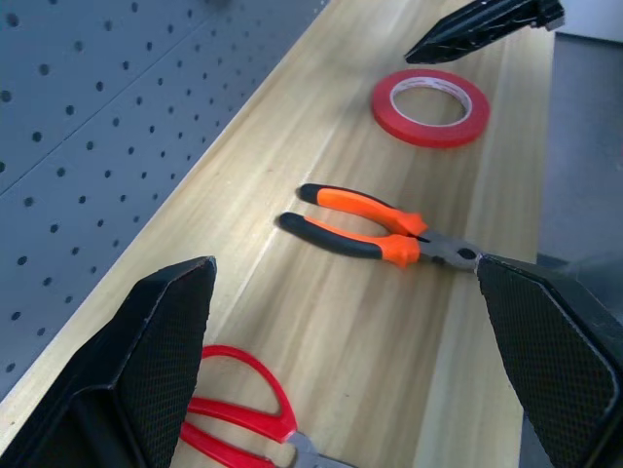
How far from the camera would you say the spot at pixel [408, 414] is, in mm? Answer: Depth: 223 mm.
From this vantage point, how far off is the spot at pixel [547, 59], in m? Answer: Looks like 0.427 m.
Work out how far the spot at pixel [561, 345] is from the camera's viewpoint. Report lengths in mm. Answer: Its depth is about 68 mm.
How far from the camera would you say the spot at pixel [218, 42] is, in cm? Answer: I'd say 35.5 cm.
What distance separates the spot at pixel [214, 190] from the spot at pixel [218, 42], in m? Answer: Roughly 0.148 m in a straight line.
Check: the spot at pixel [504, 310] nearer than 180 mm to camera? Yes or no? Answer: Yes.
